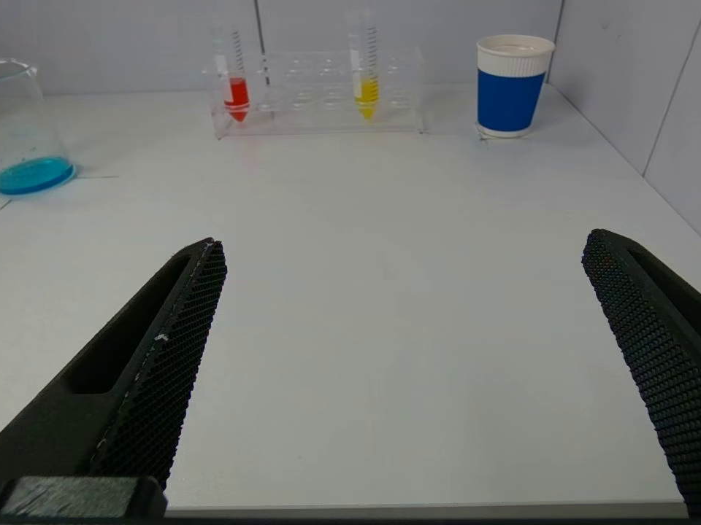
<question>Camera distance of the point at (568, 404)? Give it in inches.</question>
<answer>9.7</answer>
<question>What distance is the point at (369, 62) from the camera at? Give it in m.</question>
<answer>0.509</answer>
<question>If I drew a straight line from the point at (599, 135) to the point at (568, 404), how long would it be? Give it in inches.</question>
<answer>14.9</answer>
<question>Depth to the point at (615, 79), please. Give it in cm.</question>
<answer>48.3</answer>
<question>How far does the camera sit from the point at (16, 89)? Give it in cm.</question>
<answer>42.0</answer>
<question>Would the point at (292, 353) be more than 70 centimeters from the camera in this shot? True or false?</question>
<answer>False</answer>
